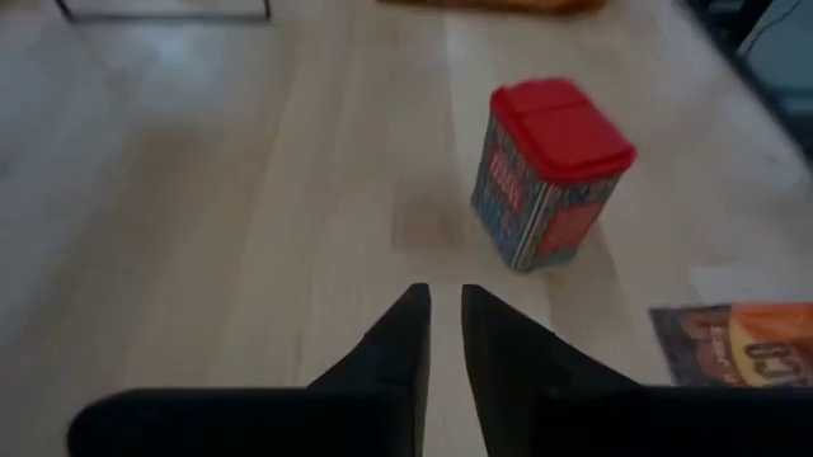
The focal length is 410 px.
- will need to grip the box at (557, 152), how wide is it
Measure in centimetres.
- Approx. 6.6 centimetres.
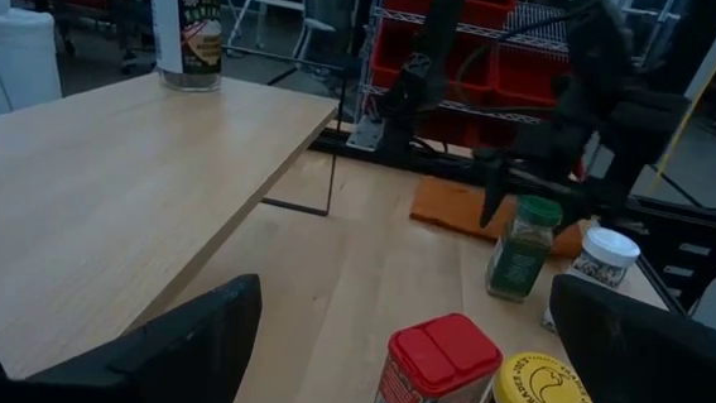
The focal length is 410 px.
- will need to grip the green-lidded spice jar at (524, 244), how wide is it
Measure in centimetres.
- Approx. 4.8 centimetres.
